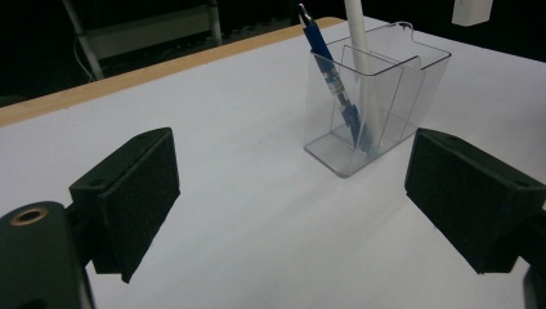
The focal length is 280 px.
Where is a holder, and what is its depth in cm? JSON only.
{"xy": [397, 86], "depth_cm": 22.1}
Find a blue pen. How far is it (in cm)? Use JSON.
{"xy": [320, 48], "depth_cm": 22.0}
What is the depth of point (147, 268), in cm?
19.9
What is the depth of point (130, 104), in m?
0.364
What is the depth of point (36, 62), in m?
1.498
